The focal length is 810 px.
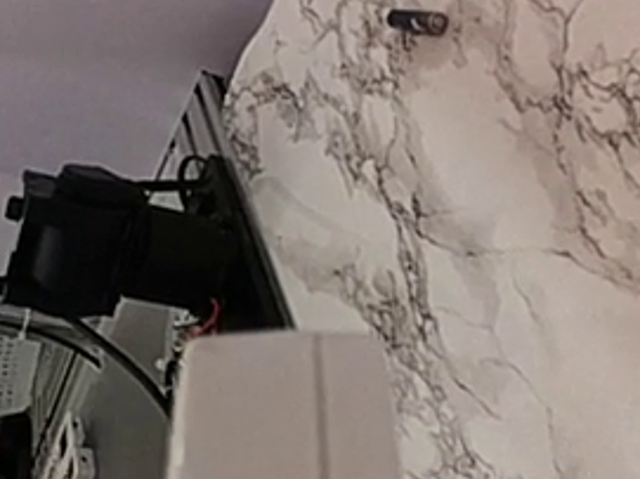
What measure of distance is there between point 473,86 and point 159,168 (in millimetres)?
429

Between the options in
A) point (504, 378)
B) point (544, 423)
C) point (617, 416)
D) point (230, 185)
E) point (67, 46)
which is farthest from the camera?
point (67, 46)

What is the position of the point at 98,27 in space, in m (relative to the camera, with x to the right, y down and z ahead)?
(-0.174, -0.172, 0.619)

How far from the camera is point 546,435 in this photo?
26.9 centimetres

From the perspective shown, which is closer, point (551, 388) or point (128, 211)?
point (551, 388)

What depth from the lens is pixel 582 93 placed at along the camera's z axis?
292 mm

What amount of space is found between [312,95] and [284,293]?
122mm

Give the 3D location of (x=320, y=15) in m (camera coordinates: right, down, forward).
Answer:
(0.001, -0.143, 0.509)

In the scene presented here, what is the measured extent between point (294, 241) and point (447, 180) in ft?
0.453

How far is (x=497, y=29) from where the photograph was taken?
0.345 metres

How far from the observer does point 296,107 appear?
507mm

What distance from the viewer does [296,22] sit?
1.770ft

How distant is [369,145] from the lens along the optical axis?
41.8 centimetres

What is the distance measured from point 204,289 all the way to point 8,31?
278mm

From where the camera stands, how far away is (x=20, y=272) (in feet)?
1.462

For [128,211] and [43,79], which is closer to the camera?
[128,211]

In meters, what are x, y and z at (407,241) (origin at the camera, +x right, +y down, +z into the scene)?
(0.040, 0.001, 0.372)

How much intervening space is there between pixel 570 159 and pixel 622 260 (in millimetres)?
49

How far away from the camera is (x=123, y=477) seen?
2.097 ft

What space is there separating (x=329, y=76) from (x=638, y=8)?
0.230 metres

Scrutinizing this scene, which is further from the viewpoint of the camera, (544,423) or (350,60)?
(350,60)

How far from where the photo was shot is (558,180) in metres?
0.293

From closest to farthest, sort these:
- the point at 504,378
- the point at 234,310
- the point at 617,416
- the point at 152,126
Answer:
the point at 617,416 → the point at 504,378 → the point at 234,310 → the point at 152,126
